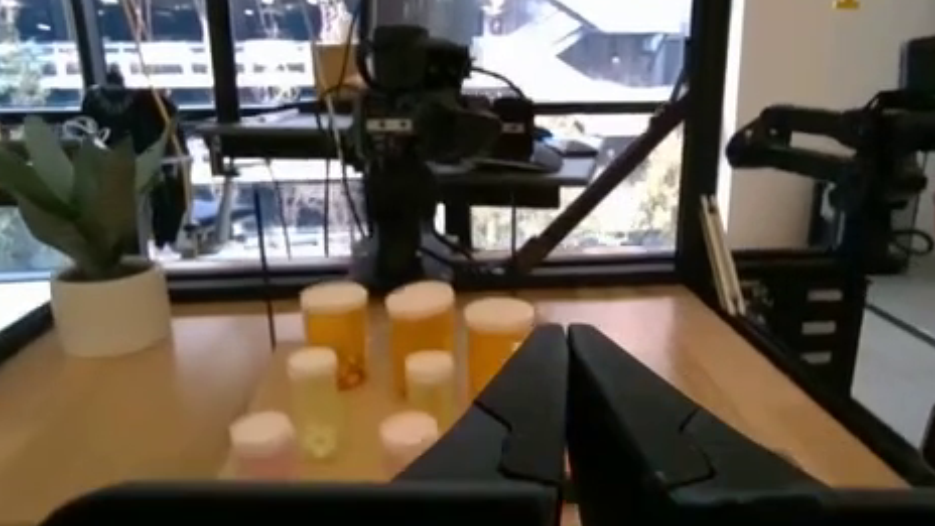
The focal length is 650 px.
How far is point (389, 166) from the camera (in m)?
0.720
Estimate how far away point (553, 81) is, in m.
3.315
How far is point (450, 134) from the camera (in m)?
0.577
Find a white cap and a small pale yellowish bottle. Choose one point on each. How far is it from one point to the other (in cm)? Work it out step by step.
White cap: at (424, 299), depth ≈ 44.2 cm
Small pale yellowish bottle: at (311, 361), depth ≈ 36.6 cm
Offset in the image plane ≈ 6.1 cm
Depth offset = 44.2 − 36.6 = 7.6 cm
Total distance = √(offset in the image plane² + depth offset²) = √(6.1² + 7.6²) = 9.7 cm
